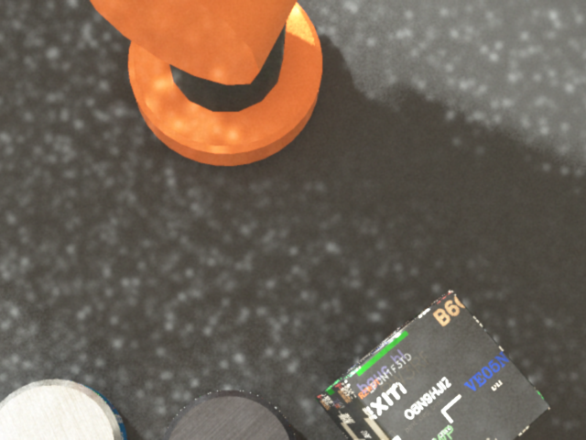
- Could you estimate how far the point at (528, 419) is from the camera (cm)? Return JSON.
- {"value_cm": 41}
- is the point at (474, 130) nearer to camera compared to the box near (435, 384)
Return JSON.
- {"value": false}
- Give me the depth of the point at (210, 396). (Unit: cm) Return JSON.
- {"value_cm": 55}
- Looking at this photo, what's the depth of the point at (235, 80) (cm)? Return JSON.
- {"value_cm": 47}
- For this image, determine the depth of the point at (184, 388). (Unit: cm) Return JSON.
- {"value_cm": 59}
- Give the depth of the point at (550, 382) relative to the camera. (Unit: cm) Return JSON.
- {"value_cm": 60}
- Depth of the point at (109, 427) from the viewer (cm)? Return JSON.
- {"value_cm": 55}
